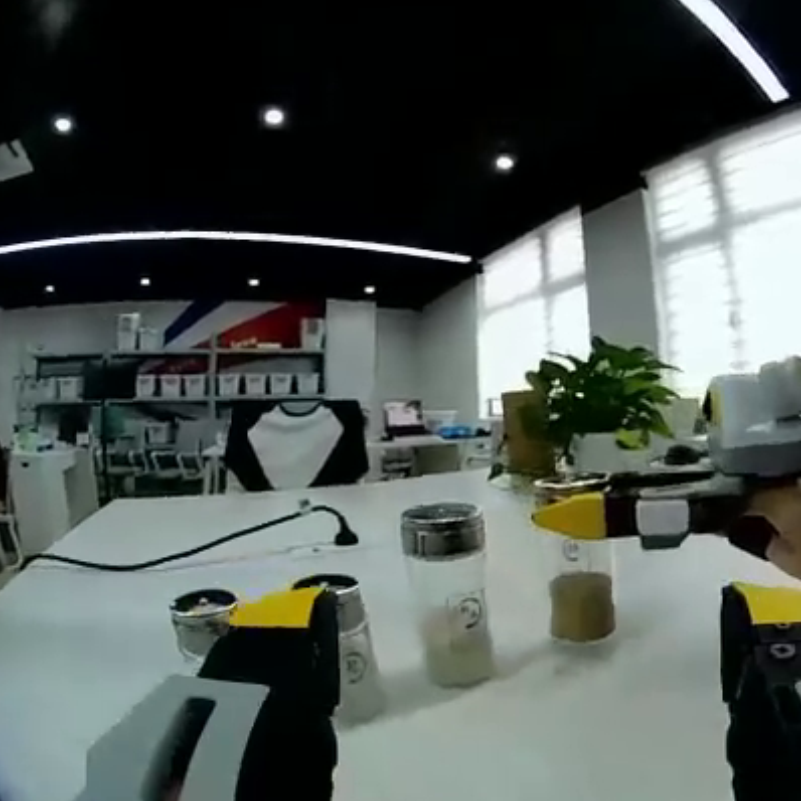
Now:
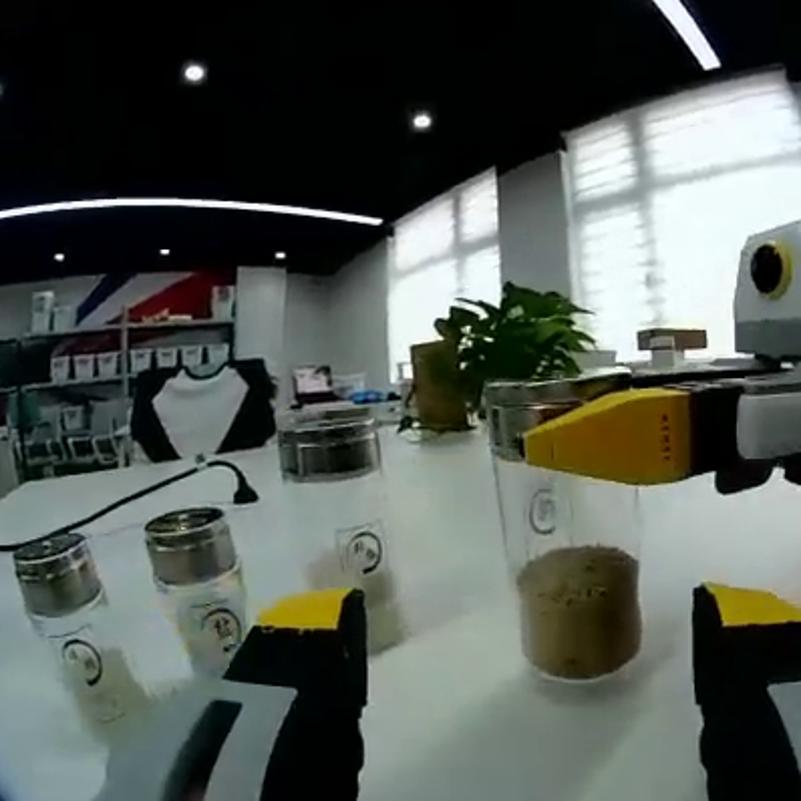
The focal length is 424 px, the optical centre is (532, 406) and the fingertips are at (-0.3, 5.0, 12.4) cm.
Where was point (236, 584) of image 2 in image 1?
[364, 637]
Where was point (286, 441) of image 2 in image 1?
[408, 527]
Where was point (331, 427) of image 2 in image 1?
[446, 519]
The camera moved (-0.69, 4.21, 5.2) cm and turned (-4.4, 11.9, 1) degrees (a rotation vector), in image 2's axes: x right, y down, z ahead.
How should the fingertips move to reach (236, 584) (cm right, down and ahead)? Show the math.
Match in image 1: (364, 637)
Lens distortion: too large to triangulate
Depth by eye ≈ 14.0 cm
Right of the camera ≈ -13.0 cm
Down from the camera ≈ 7.8 cm
Offset = (right, down, depth) - fingertips = (-13.0, 7.8, 14.0) - (-0.3, 5.0, 12.4) = (-12.7, 2.8, 1.6) cm
Between the fingers? no
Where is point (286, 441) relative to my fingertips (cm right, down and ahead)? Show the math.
Match in image 1: (408, 527)
Lens distortion: too large to triangulate
Depth by eye ≈ 17.9 cm
Right of the camera ≈ -11.8 cm
Down from the camera ≈ 1.7 cm
Offset = (right, down, depth) - fingertips = (-11.8, 1.7, 17.9) - (-0.3, 5.0, 12.4) = (-11.5, -3.3, 5.5) cm
Between the fingers? no
